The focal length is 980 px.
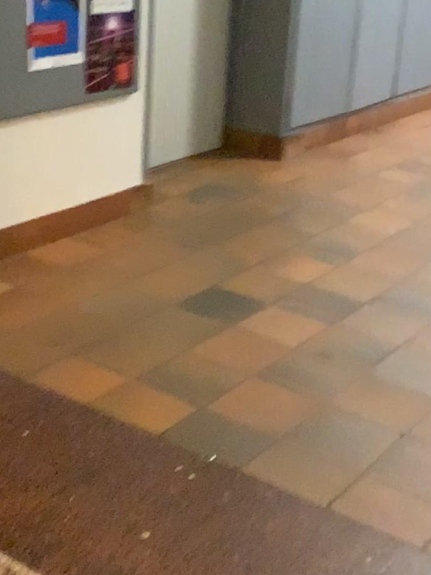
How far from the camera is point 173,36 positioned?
16.0ft

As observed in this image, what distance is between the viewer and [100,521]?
2.34 meters

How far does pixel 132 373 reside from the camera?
3.02 meters

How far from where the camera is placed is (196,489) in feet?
8.12

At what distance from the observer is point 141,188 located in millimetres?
4644

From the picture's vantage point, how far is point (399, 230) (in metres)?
4.33

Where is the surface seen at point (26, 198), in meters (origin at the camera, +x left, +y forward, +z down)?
(0.75, 3.89, -0.35)

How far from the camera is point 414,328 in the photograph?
343 cm

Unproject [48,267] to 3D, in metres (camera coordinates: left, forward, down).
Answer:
(0.63, 3.73, -0.08)

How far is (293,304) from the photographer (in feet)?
11.7

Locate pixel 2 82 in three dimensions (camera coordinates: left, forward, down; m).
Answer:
(0.79, 3.60, -0.75)

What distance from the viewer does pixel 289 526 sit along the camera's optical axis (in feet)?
7.73
